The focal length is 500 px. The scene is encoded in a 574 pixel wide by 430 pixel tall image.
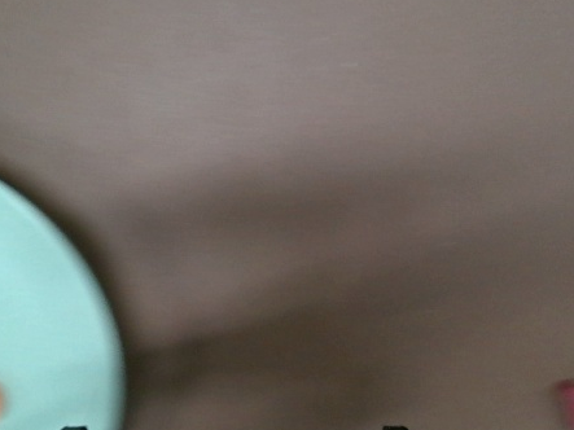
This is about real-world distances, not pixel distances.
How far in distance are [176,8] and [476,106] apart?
0.134 meters

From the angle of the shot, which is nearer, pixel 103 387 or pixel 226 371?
pixel 103 387

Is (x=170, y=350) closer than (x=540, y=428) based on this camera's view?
Yes

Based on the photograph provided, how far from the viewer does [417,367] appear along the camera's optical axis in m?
0.240

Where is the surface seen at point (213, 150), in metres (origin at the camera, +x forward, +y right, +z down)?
(0.218, -0.032, -0.027)

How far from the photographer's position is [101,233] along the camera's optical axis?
0.218 metres

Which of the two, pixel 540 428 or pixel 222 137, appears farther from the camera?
pixel 540 428

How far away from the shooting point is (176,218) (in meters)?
0.220

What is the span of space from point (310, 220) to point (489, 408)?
0.131m

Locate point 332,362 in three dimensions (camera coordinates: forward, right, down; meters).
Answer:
(0.236, 0.021, 0.070)

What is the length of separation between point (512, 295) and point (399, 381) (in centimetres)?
6.7

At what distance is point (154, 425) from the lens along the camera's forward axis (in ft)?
0.764

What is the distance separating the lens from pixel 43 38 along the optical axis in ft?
0.676

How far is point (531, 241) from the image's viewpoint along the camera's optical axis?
0.774ft

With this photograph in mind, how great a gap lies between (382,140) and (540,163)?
73 mm

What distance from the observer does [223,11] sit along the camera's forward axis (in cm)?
21.1

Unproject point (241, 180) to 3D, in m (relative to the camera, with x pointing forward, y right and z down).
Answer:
(0.221, -0.020, -0.015)

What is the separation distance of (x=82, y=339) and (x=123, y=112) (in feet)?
0.329

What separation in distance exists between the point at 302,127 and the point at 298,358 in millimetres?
106

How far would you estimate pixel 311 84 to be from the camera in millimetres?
218

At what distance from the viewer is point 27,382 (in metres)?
0.220
